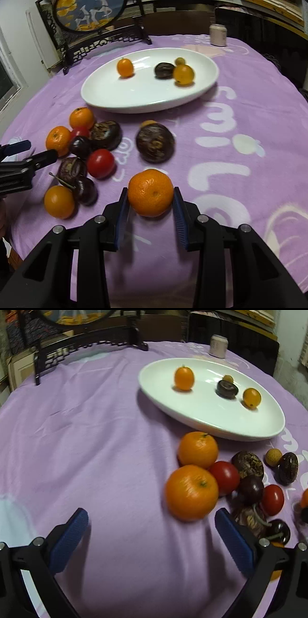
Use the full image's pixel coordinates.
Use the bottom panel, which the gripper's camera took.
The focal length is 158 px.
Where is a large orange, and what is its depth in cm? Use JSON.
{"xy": [191, 492], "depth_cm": 11.0}
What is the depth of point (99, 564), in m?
0.101
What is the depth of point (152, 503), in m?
0.134
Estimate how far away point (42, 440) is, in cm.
17.7
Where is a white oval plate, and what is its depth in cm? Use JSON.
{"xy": [265, 427], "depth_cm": 19.5}
